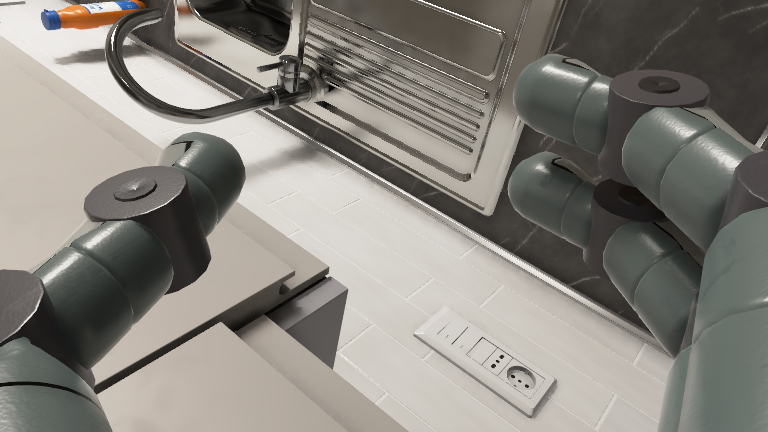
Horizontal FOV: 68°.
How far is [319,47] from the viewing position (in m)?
1.070

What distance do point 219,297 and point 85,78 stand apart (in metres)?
1.132

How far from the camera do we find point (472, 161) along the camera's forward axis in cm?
94.7

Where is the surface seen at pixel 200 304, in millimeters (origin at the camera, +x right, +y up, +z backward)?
(-96, -46, -299)

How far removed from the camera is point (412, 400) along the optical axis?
690mm

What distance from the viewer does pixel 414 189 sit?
1.042 metres

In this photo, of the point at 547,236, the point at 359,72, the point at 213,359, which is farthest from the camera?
the point at 359,72

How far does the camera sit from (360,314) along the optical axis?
2.609ft

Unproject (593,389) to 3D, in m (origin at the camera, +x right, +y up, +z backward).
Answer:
(0.279, -0.231, -0.758)

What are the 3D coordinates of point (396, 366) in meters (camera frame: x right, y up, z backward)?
(0.016, -0.193, -0.729)

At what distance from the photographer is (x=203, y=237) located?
11.2cm

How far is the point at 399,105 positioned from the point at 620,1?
396 millimetres

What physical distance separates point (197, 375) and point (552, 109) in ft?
0.707

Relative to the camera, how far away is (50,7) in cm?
153.1

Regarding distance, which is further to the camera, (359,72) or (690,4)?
(359,72)

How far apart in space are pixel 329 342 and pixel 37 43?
132.3 cm

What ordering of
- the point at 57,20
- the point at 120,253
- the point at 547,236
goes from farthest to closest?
the point at 57,20, the point at 547,236, the point at 120,253

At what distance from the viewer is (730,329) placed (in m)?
0.056

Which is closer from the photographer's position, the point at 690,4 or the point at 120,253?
the point at 120,253

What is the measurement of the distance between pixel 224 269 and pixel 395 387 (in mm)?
432

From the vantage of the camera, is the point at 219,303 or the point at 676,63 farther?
the point at 676,63

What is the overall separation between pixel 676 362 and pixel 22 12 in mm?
1781

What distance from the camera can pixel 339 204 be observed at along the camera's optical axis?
1.008 m
